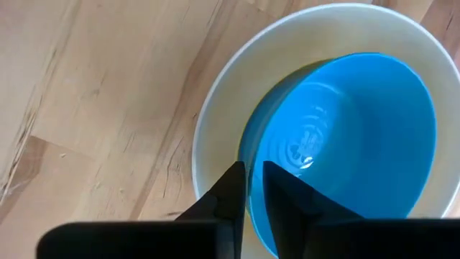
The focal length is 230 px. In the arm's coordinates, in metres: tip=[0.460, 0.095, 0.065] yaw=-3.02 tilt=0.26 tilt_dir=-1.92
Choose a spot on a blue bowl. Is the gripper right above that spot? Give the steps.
Blue bowl: pixel (341, 125)
Where the gripper would land: (238, 144)
Gap right in the picture: about 0.067 m
Gap up in the picture: about 0.017 m
Picture right, in the arm's axes = (cos(yaw), sin(yaw)) = (cos(-3.02), sin(-3.02)) = (-0.993, -0.121)
Picture up, in the arm's axes = (-sin(yaw), cos(yaw)) = (0.121, -0.993)
Move = gap right * picture right + gap up * picture up = 0.067 * (-0.993, -0.121) + 0.017 * (0.121, -0.993) = (-0.064, -0.025) m
Goal = tip + move = (0.460, 0.095) + (-0.064, -0.025) = (0.396, 0.070) m
Distance to move = sqrt((-0.064)^2 + (-0.025)^2) = 0.069 m
Lined up (within 0.02 m)? 0.069 >= 0.02, so no
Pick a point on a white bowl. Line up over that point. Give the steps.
White bowl: pixel (331, 31)
Where the gripper would land: (238, 144)
Gap right in the picture: about 0.044 m
Gap up in the picture: about 0.069 m
Picture right, in the arm's axes = (cos(yaw), sin(yaw)) = (cos(-3.02), sin(-3.02)) = (-0.993, -0.121)
Picture up, in the arm's axes = (-sin(yaw), cos(yaw)) = (0.121, -0.993)
Move = gap right * picture right + gap up * picture up = 0.044 * (-0.993, -0.121) + 0.069 * (0.121, -0.993) = (-0.035, -0.074) m
Goal = tip + move = (0.460, 0.095) + (-0.035, -0.074) = (0.425, 0.021) m
Distance to move = sqrt((-0.035)^2 + (-0.074)^2) = 0.082 m
Already lined up (within 0.02 m)? 0.082 >= 0.02, so no
